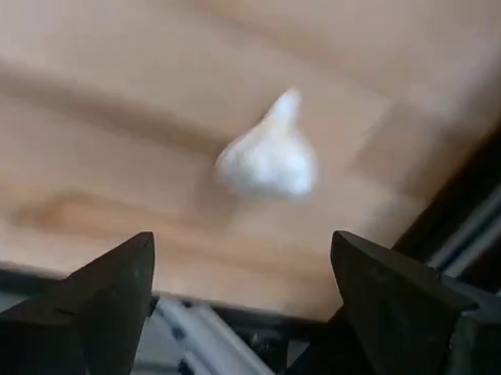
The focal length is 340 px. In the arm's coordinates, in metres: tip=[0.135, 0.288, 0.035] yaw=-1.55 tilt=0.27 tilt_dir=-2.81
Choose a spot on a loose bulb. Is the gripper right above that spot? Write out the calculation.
Loose bulb: pixel (268, 156)
Going straight down, the gripper lands at: (240, 193)
Offset right in the image ≈ 0.007 m
Offset up in the image ≈ 0.021 m
Image right, in the arm's axes = (cos(yaw), sin(yaw)) = (cos(-1.55), sin(-1.55)) = (0.021, -1.000)
Image up, in the arm's axes = (-sin(yaw), cos(yaw)) = (1.000, 0.021)
Move = offset right * image right + offset up * image up = 0.007 * (0.021, -1.000) + 0.021 * (1.000, 0.021) = (0.021, -0.007) m
Target = tip + move = (0.135, 0.288) + (0.021, -0.007) = (0.156, 0.281) m
Length of the move = sqrt(0.021^2 + (-0.007)^2) = 0.022 m
Lined up (within 0.02 m)? 0.022 >= 0.02, so no
